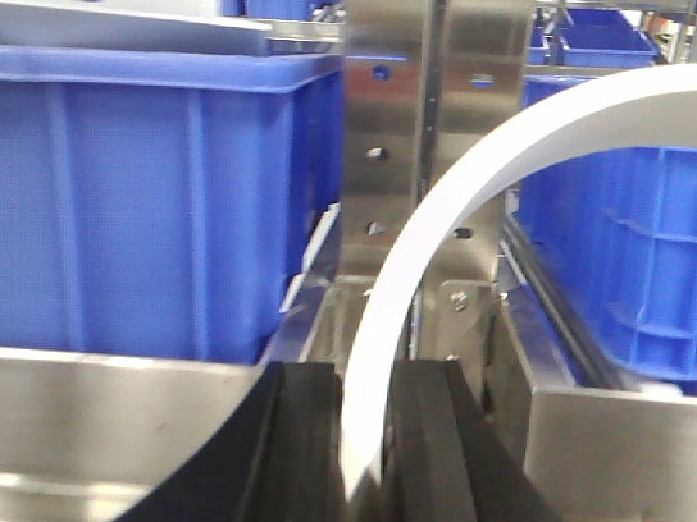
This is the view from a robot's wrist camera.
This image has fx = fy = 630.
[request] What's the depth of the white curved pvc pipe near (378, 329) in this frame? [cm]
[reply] 11.1 cm
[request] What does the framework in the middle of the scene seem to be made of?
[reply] Shiny metal, likely steel
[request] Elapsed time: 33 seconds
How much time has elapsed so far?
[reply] 33 seconds have elapsed.
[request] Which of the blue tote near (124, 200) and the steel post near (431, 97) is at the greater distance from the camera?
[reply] The steel post
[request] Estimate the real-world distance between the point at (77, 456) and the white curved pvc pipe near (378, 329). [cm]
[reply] 28.2 cm
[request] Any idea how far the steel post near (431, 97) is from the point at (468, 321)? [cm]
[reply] 15.3 cm
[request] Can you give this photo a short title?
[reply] Gripper at work among bins
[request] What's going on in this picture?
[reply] Dark gripper fingers are at a curved white tube-like piece in front of a metal frame, with blue plastic bins on both sides.
